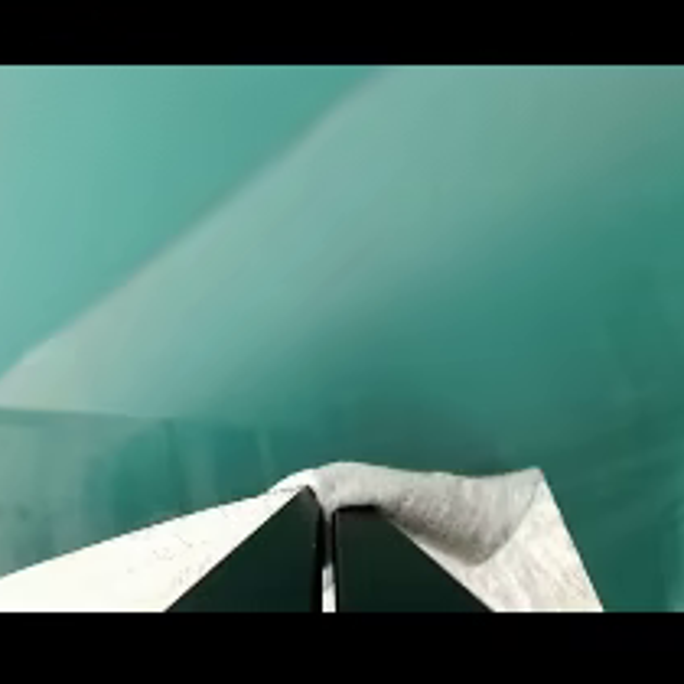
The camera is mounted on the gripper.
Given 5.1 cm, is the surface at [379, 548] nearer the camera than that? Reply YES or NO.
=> NO
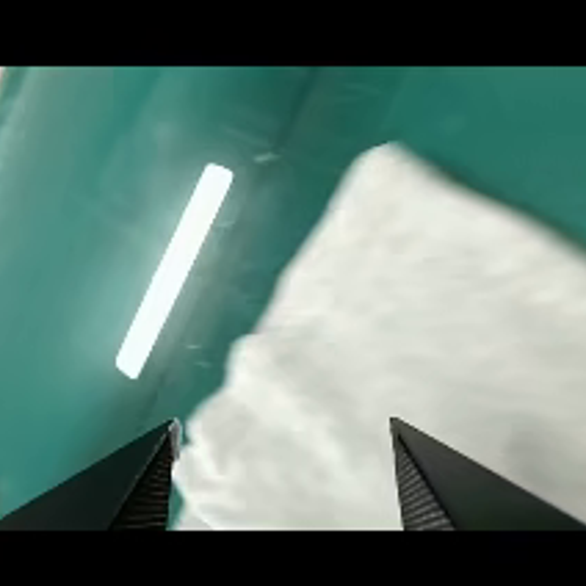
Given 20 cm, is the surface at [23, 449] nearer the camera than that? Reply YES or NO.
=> NO
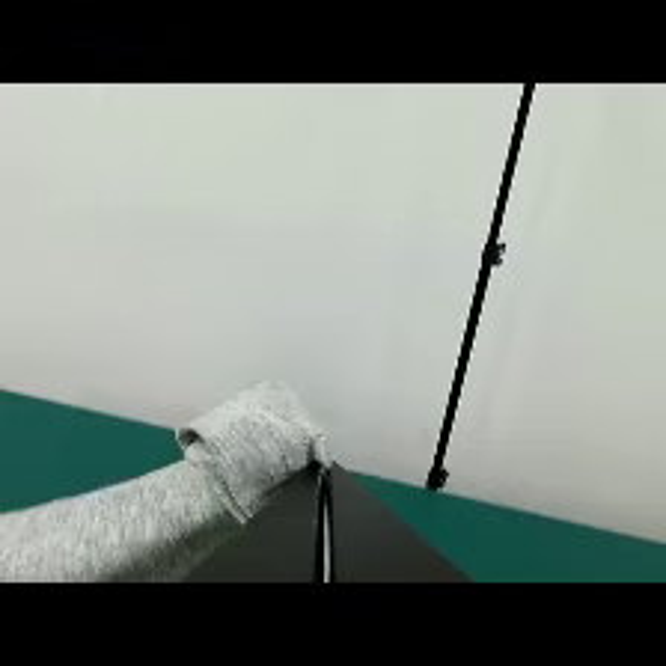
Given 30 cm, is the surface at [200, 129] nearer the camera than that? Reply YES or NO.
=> NO
